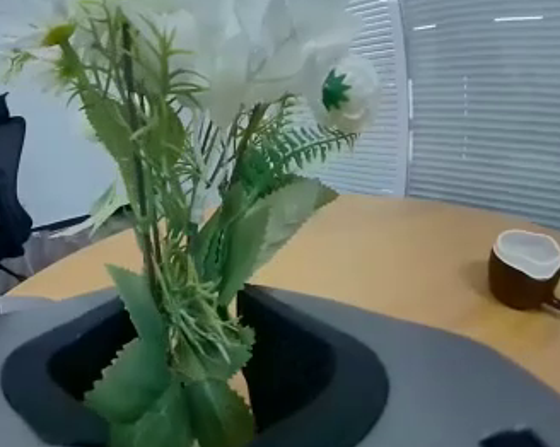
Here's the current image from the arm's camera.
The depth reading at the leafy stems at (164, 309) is eight centimetres.
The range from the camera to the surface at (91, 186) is one hundred eighty-five centimetres.
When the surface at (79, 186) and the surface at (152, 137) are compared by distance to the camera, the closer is the surface at (152, 137).
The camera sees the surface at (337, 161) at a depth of eighty-six centimetres.
